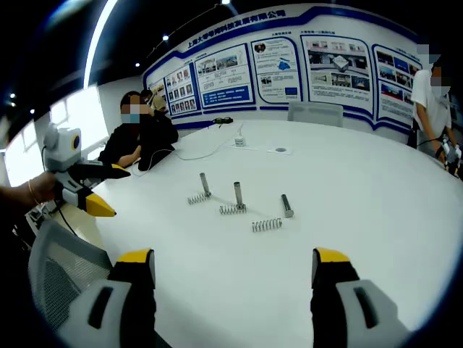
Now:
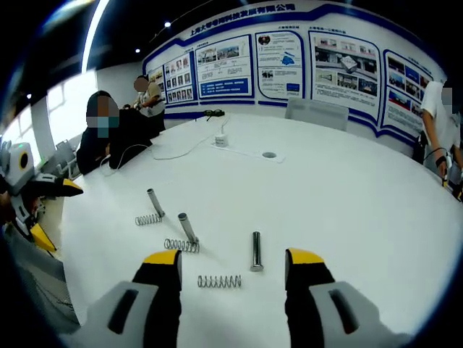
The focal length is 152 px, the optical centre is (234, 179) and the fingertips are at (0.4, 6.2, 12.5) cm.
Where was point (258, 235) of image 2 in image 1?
[285, 196]
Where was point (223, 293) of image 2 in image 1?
[270, 232]
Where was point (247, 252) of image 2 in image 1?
[279, 207]
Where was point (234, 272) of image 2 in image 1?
[275, 217]
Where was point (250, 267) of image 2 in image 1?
[284, 213]
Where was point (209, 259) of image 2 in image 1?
[254, 215]
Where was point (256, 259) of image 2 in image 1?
[287, 208]
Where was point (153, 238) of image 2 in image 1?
[207, 209]
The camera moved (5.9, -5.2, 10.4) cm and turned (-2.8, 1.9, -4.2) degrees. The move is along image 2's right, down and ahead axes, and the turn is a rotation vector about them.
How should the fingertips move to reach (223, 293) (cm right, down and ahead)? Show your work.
Match in image 1: (270, 232)
Lens distortion: too large to triangulate
Depth by eye ≈ 14.1 cm
Right of the camera ≈ -1.3 cm
Down from the camera ≈ 13.4 cm
From the fingertips = (right, down, depth) - fingertips = (-1.3, 13.4, 14.1) - (0.4, 6.2, 12.5) = (-1.7, 7.2, 1.6) cm
Between the fingers? no
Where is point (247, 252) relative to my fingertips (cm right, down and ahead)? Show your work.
Match in image 1: (279, 207)
Lens distortion: too large to triangulate
Depth by eye ≈ 19.0 cm
Right of the camera ≈ 1.7 cm
Down from the camera ≈ 10.0 cm
From the fingertips = (right, down, depth) - fingertips = (1.7, 10.0, 19.0) - (0.4, 6.2, 12.5) = (1.3, 3.8, 6.5) cm
Between the fingers? no
